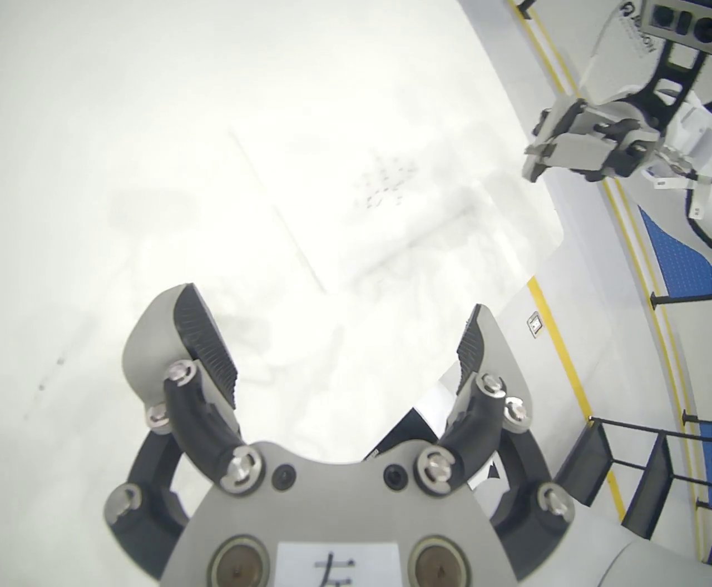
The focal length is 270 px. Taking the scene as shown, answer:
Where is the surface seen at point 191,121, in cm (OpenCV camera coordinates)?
(-15.2, -16.9, 25.0)

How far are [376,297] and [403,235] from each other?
3.65 inches

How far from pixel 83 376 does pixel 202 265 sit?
0.129 metres

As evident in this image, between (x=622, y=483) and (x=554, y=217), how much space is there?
2818 mm

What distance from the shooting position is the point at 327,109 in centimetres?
31.7

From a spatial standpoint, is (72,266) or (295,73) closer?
(72,266)

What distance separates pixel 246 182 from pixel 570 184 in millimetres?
2555

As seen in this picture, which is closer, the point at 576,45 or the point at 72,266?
the point at 72,266

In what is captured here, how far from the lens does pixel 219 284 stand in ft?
0.828

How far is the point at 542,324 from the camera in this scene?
1591mm

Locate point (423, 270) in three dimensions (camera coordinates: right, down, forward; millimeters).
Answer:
(106, -32, 364)

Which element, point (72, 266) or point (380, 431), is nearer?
point (72, 266)

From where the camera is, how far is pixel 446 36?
1.429 ft

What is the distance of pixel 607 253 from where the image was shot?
6.904ft

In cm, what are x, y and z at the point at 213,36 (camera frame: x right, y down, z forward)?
(-14.2, -27.6, 26.5)

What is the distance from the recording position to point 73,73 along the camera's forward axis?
207 mm

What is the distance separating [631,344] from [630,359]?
0.134 metres

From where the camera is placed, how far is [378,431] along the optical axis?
0.318 meters

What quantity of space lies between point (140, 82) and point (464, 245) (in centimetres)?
43.2

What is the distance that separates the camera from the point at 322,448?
286 millimetres

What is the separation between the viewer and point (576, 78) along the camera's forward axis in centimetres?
199.6

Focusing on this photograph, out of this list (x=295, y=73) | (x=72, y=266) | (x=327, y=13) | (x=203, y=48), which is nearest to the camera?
(x=72, y=266)

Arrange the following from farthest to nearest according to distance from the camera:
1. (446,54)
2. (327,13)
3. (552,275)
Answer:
(552,275), (446,54), (327,13)
